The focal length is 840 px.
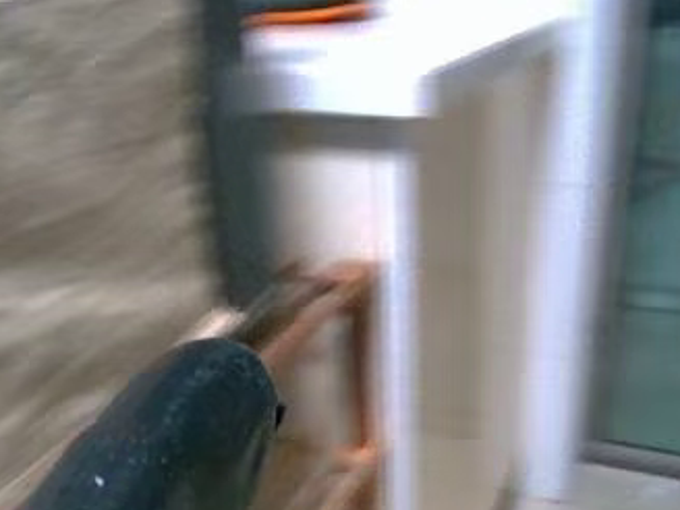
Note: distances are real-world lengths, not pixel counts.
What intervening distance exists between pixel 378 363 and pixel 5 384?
384 mm

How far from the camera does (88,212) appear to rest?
44.1 cm

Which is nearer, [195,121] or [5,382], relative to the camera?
[5,382]

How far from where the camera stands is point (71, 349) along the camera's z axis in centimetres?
43.5

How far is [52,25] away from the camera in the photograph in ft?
1.364

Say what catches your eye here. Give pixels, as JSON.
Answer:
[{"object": "white tabletop", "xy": [405, 52]}]

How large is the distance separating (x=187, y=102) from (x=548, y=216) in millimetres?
627

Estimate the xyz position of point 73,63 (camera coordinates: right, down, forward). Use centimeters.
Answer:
(-12.7, -9.1, 42.7)

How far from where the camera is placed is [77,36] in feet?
1.405

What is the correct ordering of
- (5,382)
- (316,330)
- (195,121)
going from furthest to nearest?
1. (316,330)
2. (195,121)
3. (5,382)

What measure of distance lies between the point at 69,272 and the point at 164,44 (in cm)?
14.0

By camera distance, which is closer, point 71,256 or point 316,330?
point 71,256

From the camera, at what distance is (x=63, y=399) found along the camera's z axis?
0.432 m

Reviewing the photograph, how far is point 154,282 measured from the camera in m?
0.489

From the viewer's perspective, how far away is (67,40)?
424mm

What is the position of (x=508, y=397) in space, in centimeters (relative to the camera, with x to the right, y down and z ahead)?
(20.5, 17.4, 100.8)

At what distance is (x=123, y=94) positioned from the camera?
45.7 centimetres

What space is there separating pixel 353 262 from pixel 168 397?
24.91 inches
